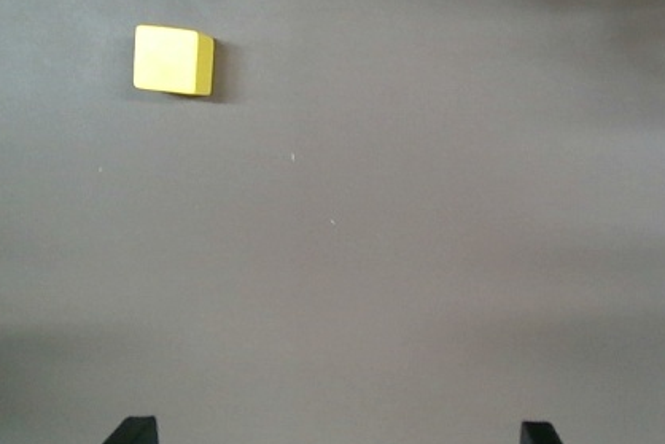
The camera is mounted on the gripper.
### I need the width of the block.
6.2 cm

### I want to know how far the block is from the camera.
48.3 cm

